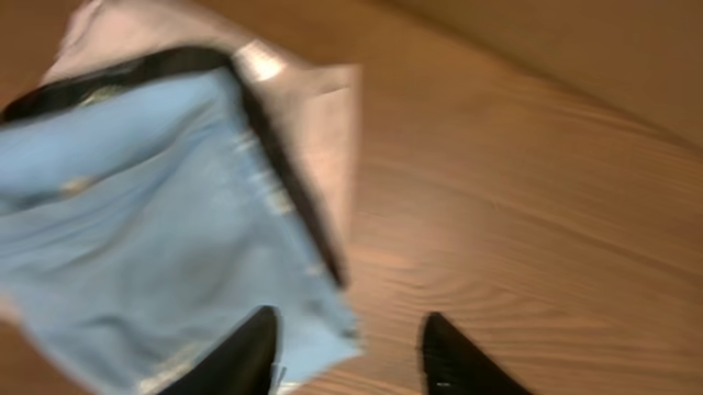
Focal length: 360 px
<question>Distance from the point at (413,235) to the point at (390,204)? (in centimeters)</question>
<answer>4.0</answer>
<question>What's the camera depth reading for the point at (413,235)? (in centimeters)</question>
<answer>37.4</answer>
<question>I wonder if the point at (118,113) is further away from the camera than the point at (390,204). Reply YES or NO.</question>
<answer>NO</answer>
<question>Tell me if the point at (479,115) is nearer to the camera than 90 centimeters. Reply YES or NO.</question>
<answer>YES</answer>
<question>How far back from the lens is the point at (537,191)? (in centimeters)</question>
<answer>41.1</answer>
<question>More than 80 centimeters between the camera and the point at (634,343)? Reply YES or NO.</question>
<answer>NO</answer>
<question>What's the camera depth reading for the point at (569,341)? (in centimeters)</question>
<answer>39.9</answer>
